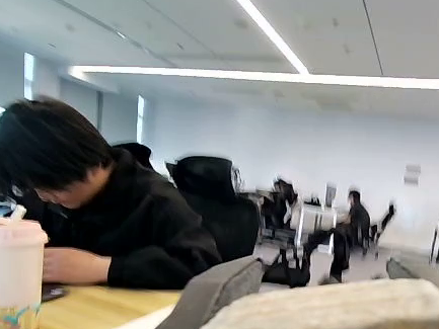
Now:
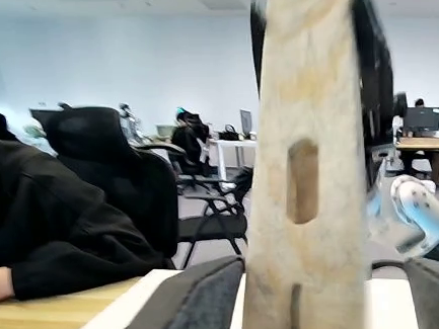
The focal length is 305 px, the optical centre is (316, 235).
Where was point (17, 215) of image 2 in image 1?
[134, 220]
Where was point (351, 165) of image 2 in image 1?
moved
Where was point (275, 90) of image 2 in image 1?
moved
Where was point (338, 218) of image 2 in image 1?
moved
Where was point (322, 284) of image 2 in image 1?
moved
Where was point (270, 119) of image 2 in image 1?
moved
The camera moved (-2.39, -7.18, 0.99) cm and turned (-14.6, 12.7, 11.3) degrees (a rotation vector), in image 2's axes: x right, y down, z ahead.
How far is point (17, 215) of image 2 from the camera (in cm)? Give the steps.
Match in image 1: (134, 220)
Lens distortion: small
Corrected for the turn = (134, 220) rotated by (14.6, -12.7, -11.3) degrees = (10, 182)
Disparity in y = 182 - 215 = -33 px
Pixels from centre = 182 - 235 = -53 px
Depth = (focal length * move down - pixels from centre * move ahead) / disparity = (305 * (-7.18) - (-53) * 0.99) / (-33) = (-2189.9 - (-52.47)) / (-33) = -2137.43 / (-33) = 64.8 cm
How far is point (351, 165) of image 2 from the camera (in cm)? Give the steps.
Match in image 1: it moved, so can't triangulate
Depth by eye ≈ 10.0 cm
